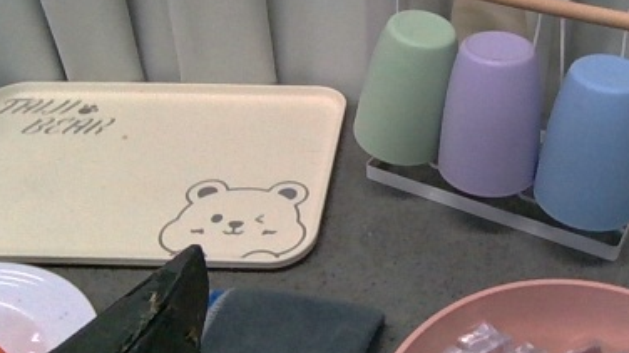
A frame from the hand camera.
- Along the gripper's forward direction, how far do the fingertips have left to the cup rack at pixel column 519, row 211?
(A) 0.242 metres
(B) 0.167 metres
(C) 0.115 metres
(D) 0.351 metres
- (D) 0.351 metres
- Could you work out how far sideways the hand must move to line up with the cup rack?
(A) left by 0.076 metres
(B) right by 0.076 metres
- (B) right by 0.076 metres
